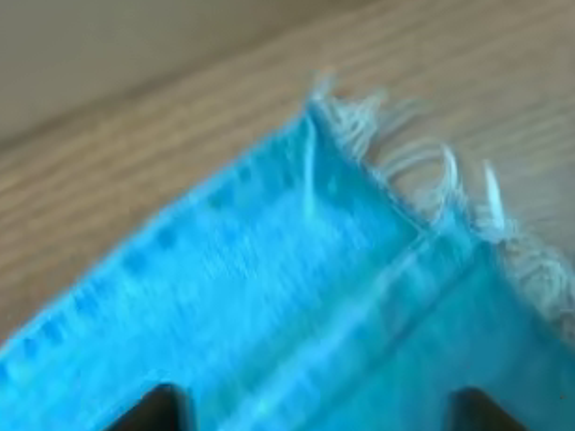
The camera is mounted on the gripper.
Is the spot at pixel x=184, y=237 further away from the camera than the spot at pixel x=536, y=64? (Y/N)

Y

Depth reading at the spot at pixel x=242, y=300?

The camera is 22 centimeters from the spot at pixel x=242, y=300.

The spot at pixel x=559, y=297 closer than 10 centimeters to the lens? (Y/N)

N

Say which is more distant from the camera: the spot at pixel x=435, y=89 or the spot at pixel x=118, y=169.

The spot at pixel x=118, y=169 is further away.

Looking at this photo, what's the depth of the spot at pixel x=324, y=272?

Close to 21 centimeters.

